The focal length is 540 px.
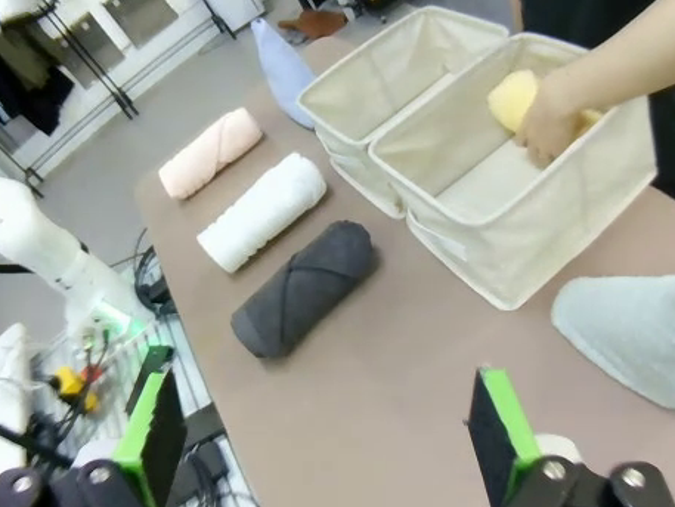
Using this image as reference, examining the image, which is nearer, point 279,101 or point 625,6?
point 625,6

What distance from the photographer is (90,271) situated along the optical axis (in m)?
1.034

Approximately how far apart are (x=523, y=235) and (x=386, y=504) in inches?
11.92

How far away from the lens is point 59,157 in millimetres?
4110

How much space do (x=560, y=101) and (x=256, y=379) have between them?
0.497 m

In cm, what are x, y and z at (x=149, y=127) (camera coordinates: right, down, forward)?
(-137.5, -92.0, 370.4)

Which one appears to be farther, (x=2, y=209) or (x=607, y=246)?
(x=2, y=209)

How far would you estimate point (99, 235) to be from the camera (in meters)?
3.001

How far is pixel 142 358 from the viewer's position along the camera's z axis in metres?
1.032

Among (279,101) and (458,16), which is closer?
(458,16)

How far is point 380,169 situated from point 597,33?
1.225 ft

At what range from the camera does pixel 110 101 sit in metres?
4.142

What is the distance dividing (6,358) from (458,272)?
1134 millimetres

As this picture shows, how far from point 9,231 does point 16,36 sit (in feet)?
11.528

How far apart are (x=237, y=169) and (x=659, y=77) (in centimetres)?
78.3

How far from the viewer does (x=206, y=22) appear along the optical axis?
420.6 cm

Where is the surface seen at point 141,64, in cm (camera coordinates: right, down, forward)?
(-164.7, -159.0, 411.7)

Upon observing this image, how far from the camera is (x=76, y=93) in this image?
395.6 centimetres

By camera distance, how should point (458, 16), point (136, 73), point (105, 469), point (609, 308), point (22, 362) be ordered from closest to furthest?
point (105, 469) → point (609, 308) → point (458, 16) → point (22, 362) → point (136, 73)

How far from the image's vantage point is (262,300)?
66.0 centimetres

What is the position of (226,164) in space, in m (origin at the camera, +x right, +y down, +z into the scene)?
(-0.218, -0.174, 1.032)

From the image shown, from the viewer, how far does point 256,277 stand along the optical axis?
805mm

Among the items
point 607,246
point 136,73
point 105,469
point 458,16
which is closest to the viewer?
point 105,469
